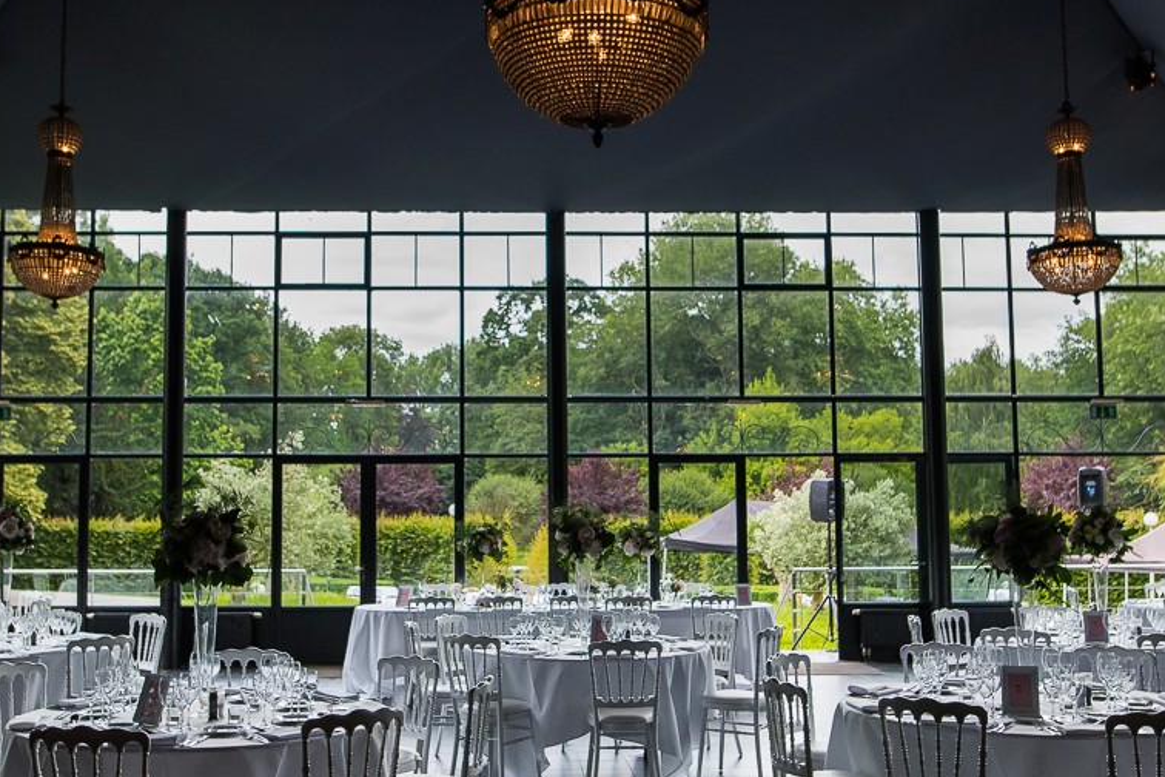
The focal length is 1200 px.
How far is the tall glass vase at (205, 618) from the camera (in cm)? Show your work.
Edges: (205, 585), (205, 661)
Actual span ≈ 35.5 cm
Span in pixels = 661 − 585 = 76 px
Distance from the camera = focal length × actual span / span in pixels = 1200 × 35.5 / 76 = 560.5 cm
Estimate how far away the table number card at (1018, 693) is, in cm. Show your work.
Edges: (1020, 665), (1020, 721)
Actual span ≈ 25.8 cm
Span in pixels = 721 − 665 = 56 px
Distance from the camera = focal length × actual span / span in pixels = 1200 × 25.8 / 56 = 552.9 cm
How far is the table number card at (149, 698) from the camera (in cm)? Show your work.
Edges: (160, 674), (145, 731)
Actual span ≈ 25.9 cm
Span in pixels = √((160 − 145)² + (731 − 674)²) = 59 px
Distance from the camera = focal length × actual span / span in pixels = 1200 × 25.9 / 59 = 526.8 cm
